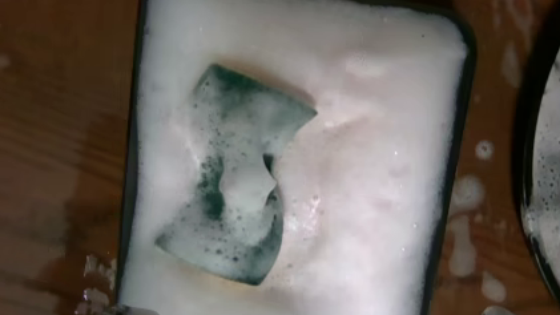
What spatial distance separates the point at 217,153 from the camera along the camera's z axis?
24.4cm

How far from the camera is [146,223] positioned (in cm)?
24.8

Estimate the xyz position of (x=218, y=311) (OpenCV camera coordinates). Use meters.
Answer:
(-0.036, 0.092, 0.255)

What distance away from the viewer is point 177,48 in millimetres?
238

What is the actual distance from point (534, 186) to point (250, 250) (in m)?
0.203

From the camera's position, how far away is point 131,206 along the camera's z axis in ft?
0.816

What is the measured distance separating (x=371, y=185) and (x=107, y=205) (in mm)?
165

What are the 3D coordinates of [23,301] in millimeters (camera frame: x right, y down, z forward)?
(-162, 91, 279)

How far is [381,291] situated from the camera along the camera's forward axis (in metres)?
0.260

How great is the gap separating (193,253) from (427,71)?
0.170 m

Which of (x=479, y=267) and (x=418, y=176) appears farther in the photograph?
(x=479, y=267)

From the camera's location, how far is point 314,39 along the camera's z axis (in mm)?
246

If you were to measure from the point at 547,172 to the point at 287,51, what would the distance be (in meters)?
0.202

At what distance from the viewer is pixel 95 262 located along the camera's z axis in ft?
0.918

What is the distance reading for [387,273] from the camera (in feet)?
0.848

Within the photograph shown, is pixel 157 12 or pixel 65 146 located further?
pixel 65 146

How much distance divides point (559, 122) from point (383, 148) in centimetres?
14.0

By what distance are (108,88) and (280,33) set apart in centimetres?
11.1

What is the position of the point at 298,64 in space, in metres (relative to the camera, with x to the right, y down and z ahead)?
(0.011, -0.052, 0.248)

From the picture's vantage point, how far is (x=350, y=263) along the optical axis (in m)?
0.259
